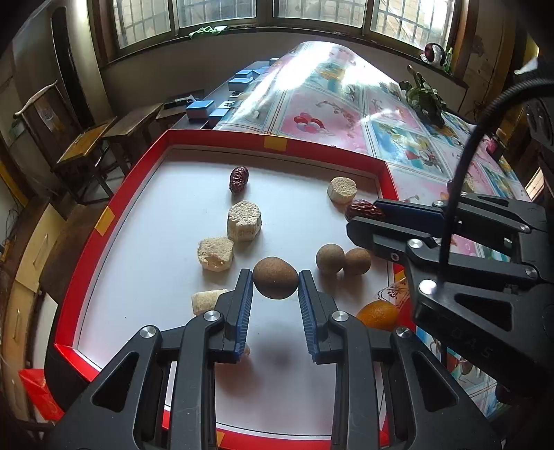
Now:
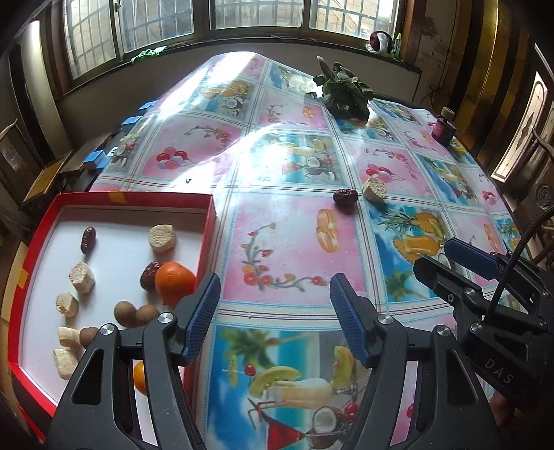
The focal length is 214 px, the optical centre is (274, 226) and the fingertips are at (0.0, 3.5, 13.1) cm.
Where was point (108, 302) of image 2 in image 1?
[288, 251]
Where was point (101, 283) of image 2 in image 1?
[272, 230]
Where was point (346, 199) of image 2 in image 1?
[456, 188]
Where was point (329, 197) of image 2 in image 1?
[443, 184]
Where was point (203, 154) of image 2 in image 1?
[337, 128]
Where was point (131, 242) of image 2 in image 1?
[301, 190]
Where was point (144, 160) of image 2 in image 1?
[280, 118]
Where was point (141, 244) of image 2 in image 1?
[315, 193]
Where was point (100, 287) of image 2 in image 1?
[270, 235]
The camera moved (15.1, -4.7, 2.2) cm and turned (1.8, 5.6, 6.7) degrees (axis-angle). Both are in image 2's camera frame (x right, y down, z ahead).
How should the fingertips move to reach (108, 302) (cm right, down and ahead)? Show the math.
Same point in image 1: (288, 251)
Lens distortion: too large to triangulate
Depth by eye ≈ 14.6 cm
Right of the camera ≈ -15.5 cm
Down from the camera ≈ 7.1 cm
From the fingertips = (right, down, depth) − fingertips = (-15.5, 7.1, 14.6) − (0.0, 3.5, 13.1) = (-15.5, 3.6, 1.5) cm
Between the fingers? no
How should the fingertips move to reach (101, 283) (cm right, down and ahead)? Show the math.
Same point in image 1: (272, 230)
Lens distortion: too large to triangulate
Depth by eye ≈ 15.5 cm
Right of the camera ≈ -17.1 cm
Down from the camera ≈ 5.7 cm
From the fingertips = (right, down, depth) − fingertips = (-17.1, 5.7, 15.5) − (0.0, 3.5, 13.1) = (-17.1, 2.2, 2.4) cm
Between the fingers? no
